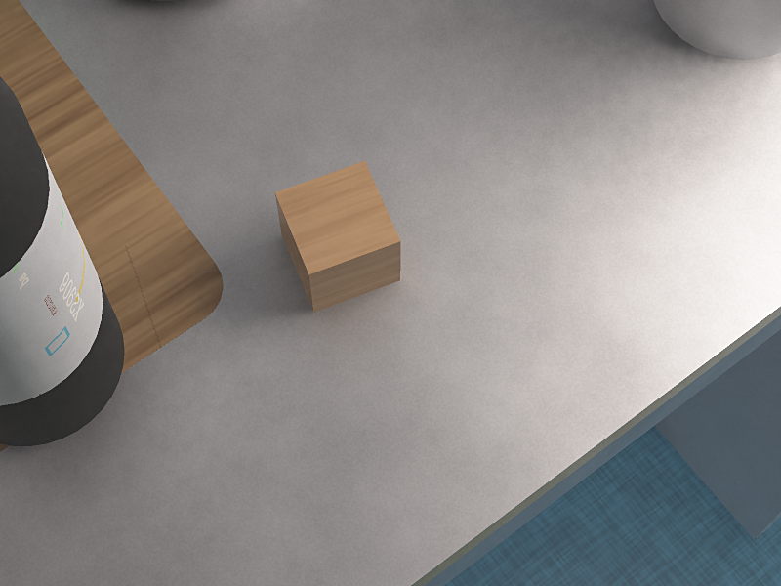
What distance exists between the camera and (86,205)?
1.651ft

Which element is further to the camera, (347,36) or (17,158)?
(347,36)

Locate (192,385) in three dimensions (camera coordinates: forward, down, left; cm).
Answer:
(47.8, 3.0, 6.4)

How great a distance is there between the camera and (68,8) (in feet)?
1.754

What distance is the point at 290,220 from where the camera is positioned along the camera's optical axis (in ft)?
1.533

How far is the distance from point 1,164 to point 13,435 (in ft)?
0.455

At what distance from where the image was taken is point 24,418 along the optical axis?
0.446 meters

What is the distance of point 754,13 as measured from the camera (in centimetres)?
48.9

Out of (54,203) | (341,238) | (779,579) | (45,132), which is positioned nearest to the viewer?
(54,203)

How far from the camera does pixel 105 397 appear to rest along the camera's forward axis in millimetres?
472

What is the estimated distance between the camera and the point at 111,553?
45.7cm

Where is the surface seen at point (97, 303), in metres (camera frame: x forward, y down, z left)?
(0.437, 0.003, 0.086)

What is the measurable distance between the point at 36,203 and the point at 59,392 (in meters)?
0.091

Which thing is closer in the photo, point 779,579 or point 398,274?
point 398,274

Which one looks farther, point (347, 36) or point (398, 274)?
point (347, 36)

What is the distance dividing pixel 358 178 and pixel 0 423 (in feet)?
0.439

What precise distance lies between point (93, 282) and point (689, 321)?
0.193 m

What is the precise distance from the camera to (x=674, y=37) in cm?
52.9

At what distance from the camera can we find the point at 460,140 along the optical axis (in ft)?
1.684

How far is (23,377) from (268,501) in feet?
0.292

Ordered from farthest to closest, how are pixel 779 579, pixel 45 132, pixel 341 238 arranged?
pixel 779 579, pixel 45 132, pixel 341 238

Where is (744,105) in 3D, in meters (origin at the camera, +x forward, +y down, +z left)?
(0.518, -0.065, -0.123)

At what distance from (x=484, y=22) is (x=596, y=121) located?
0.055 meters
